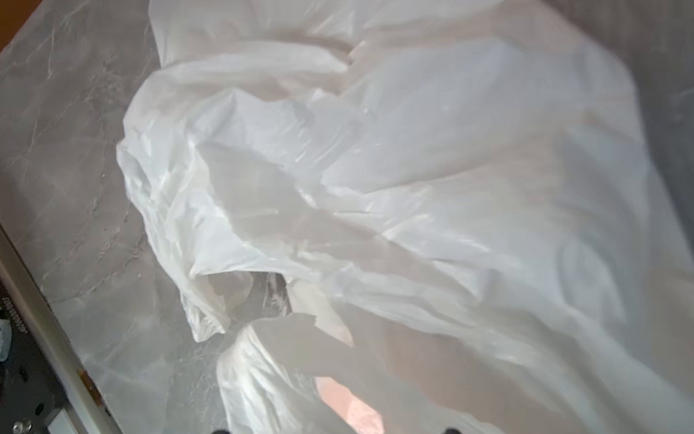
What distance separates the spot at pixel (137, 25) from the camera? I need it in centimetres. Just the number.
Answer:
38.4
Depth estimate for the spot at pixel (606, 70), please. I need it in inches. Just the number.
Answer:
5.2
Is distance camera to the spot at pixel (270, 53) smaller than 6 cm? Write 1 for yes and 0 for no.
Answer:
0
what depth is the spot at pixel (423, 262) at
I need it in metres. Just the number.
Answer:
0.114
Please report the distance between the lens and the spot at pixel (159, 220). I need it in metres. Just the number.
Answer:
0.131
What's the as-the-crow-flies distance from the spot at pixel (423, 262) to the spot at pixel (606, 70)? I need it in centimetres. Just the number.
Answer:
9.0
